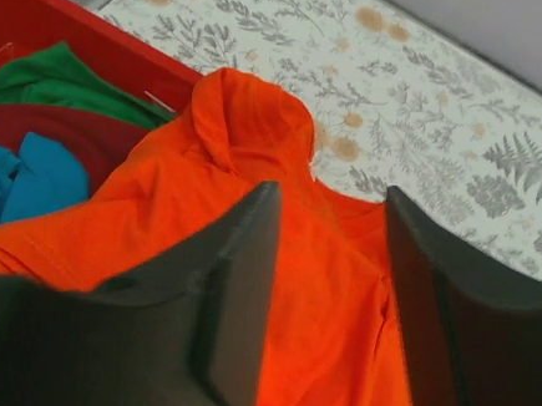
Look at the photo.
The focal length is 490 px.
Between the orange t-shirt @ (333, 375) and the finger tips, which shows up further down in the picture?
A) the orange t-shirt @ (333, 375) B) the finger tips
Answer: A
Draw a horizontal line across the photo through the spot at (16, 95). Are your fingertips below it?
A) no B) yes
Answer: B
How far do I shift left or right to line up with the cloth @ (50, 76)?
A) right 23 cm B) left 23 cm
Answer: B
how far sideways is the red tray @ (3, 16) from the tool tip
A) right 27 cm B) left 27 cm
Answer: B
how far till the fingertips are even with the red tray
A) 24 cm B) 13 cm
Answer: A
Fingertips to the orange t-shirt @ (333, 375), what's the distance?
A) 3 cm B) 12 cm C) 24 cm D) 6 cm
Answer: C
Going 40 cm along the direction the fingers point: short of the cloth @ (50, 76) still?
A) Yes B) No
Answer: B
